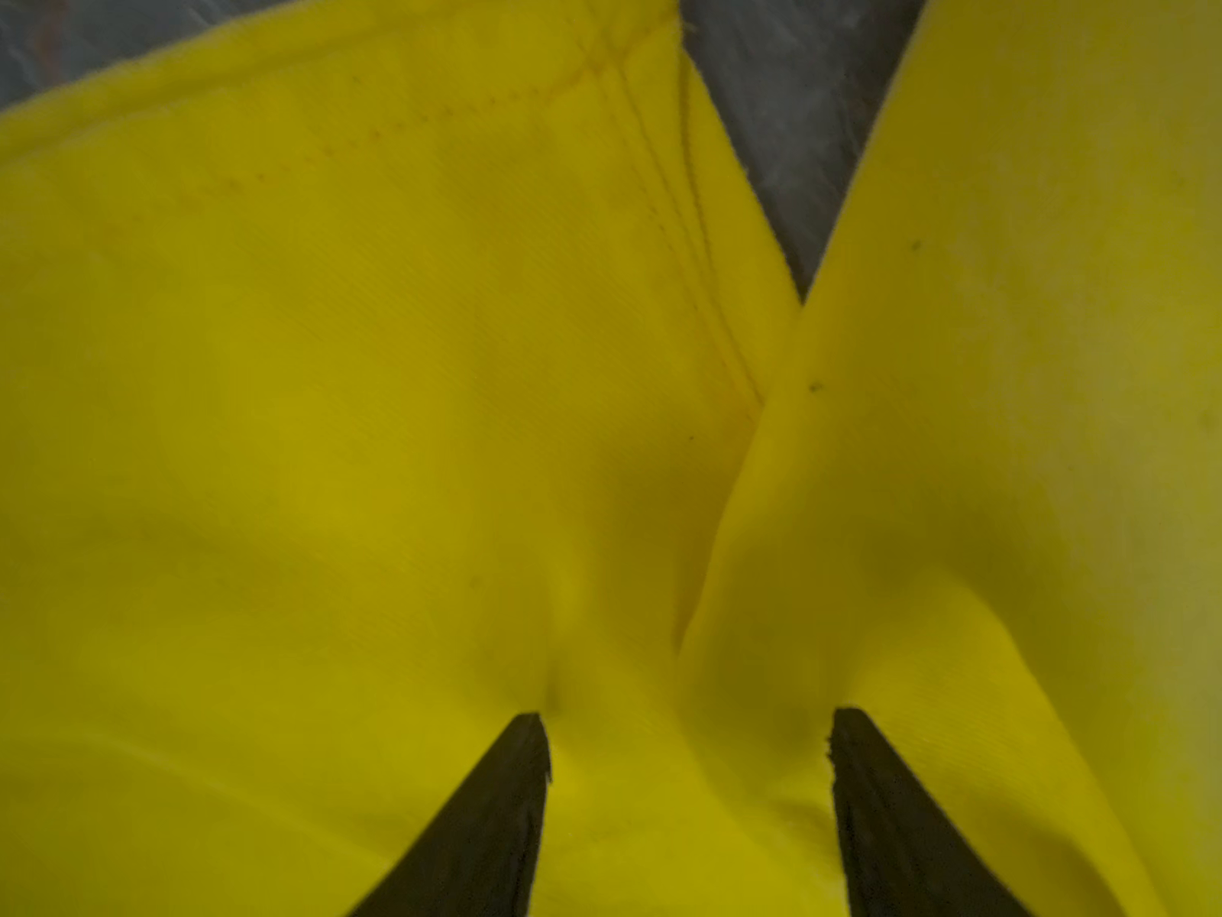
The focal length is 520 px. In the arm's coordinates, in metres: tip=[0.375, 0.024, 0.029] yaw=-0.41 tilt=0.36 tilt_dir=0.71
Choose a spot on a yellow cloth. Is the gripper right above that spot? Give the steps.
Yellow cloth: pixel (412, 441)
Spot straight below the gripper: (667, 702)
Error right in the picture ≈ -0.046 m
Error up in the picture ≈ 0.053 m
Picture right, in the arm's axes = (cos(yaw), sin(yaw)) = (cos(-0.41), sin(-0.41)) = (0.917, -0.399)
Picture up, in the arm's axes = (-sin(yaw), cos(yaw)) = (0.399, 0.917)
Move = error right × picture right + error up × picture up = -0.046 × (0.917, -0.399) + 0.053 × (0.399, 0.917) = (-0.021, 0.067) m
Goal = tip + move = (0.375, 0.024) + (-0.021, 0.067) = (0.354, 0.091) m
Length of the move = √((-0.021)² + 0.067²) = 0.070 m
Lined up (within 0.02 m)? 0.070 ≥ 0.02, so no
